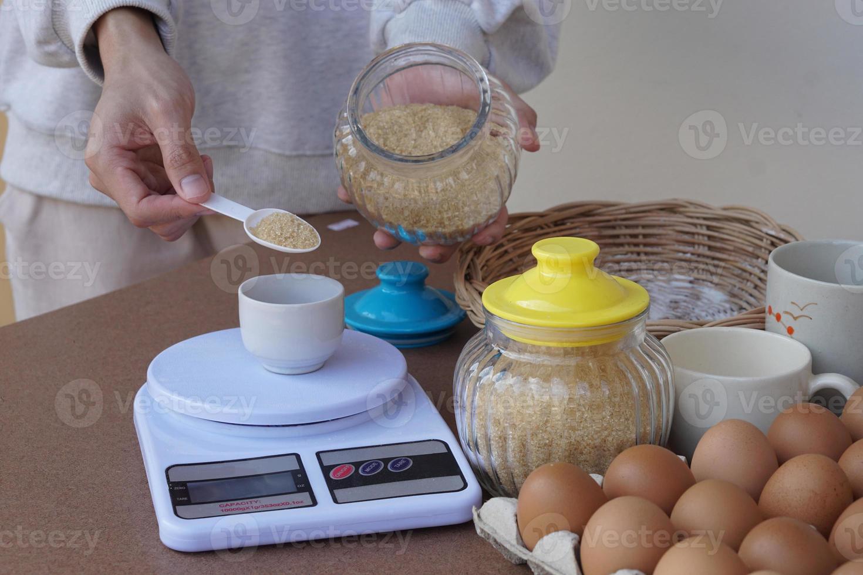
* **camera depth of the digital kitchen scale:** 71.3 centimetres.
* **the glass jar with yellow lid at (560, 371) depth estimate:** 67.2 centimetres.
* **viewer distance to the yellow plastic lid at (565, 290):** 66.9 centimetres.
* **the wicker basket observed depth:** 100.1 centimetres.
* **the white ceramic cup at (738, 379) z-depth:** 68.5 centimetres.
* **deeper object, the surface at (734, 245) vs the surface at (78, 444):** The surface at (734, 245).
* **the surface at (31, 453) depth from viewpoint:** 74.3 centimetres.
